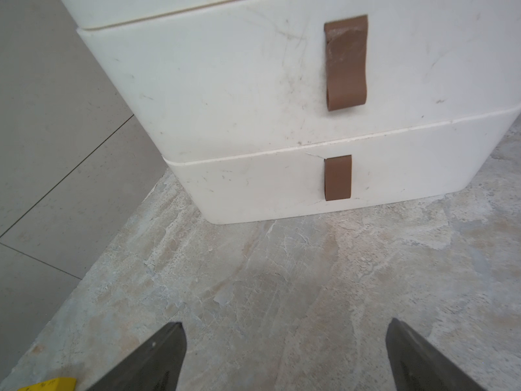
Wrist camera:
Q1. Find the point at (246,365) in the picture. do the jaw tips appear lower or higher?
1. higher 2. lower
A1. 1. higher

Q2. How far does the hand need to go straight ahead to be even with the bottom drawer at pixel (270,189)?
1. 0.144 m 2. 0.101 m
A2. 2. 0.101 m

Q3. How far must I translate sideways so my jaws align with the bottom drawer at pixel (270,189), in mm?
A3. Left 13 mm

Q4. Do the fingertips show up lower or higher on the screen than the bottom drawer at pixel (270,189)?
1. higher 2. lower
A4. 2. lower

